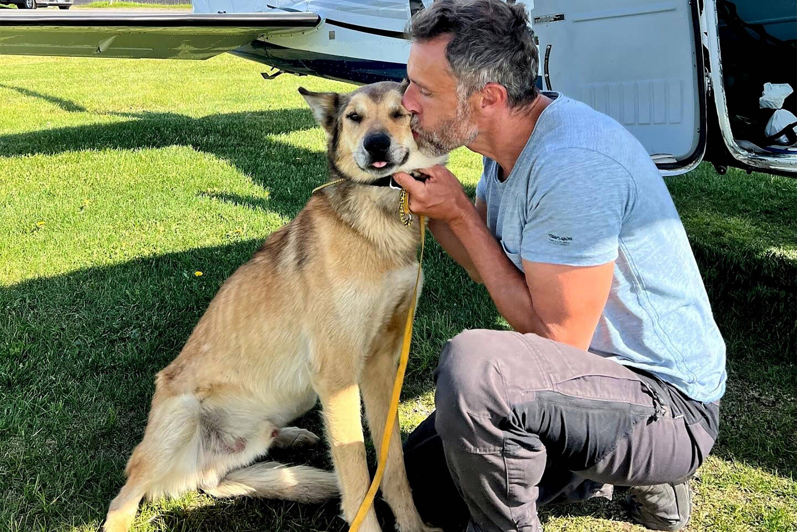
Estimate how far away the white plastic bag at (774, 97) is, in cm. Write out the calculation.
Edge pixels: (761, 92), (793, 92)
True span ≈ 22.1 cm
Span in pixels = 793 - 761 = 32 px
Focal length ≈ 660 px
Distance from the camera = focal length × true span / span in pixels = 660 × 22.1 / 32 = 455.8 cm
